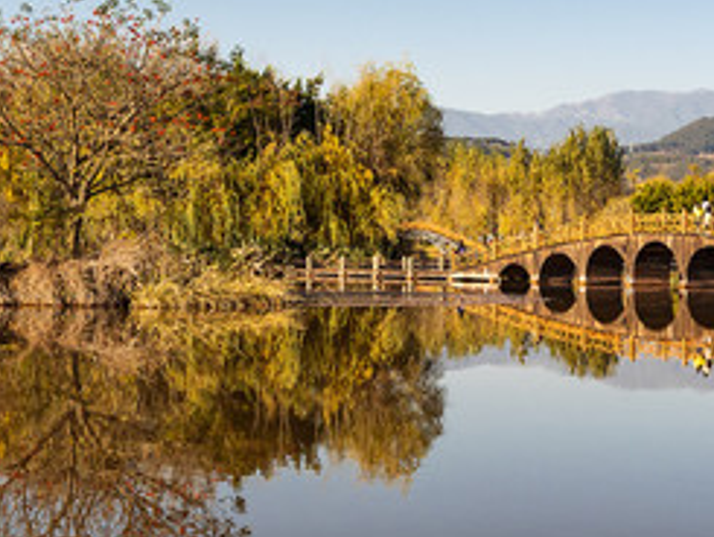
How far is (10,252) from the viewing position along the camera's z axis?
36.0 meters

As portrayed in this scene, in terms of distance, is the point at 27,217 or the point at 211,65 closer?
the point at 27,217

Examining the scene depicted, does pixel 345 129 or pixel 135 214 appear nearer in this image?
pixel 135 214

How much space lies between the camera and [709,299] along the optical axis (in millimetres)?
44800

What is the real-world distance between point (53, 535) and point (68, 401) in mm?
7153

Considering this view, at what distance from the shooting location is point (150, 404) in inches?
732

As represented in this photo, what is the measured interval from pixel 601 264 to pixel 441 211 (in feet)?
72.2

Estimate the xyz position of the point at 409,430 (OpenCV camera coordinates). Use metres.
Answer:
(0.72, 2.19, 17.36)

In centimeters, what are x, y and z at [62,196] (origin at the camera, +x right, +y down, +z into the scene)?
(-846, -208, 3649)

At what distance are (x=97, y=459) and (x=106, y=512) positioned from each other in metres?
2.37

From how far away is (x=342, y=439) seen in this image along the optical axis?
16480mm

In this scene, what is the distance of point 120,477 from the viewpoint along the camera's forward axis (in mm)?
13891

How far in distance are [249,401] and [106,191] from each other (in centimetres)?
1905

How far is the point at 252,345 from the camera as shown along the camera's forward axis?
86.9 ft

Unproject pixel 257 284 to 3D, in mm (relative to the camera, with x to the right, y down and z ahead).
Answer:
(-2778, 430, 35695)

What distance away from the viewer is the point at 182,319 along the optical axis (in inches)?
1252

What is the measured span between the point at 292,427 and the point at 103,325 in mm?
13576

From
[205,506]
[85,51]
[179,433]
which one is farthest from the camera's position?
[85,51]

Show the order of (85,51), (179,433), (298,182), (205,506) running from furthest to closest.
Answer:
(298,182), (85,51), (179,433), (205,506)

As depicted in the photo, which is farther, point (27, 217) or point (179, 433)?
point (27, 217)

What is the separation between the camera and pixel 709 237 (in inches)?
1859

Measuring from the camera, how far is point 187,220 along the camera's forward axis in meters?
38.9

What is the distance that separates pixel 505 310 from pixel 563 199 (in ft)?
135
